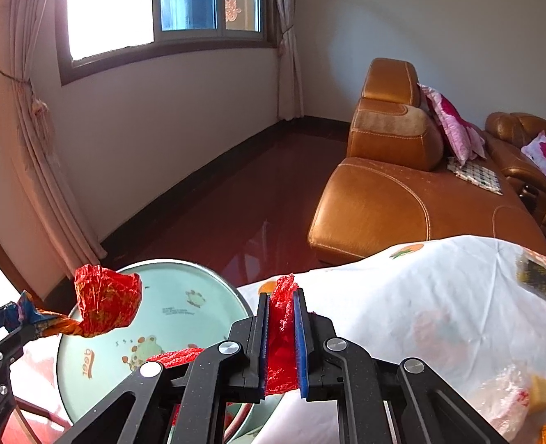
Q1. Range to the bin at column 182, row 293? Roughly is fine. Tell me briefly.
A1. Close to 29 centimeters.

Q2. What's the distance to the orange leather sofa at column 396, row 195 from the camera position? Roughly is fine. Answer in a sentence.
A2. That's 77 centimeters.

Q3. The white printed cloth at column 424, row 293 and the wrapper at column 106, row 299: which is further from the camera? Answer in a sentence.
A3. I think the white printed cloth.

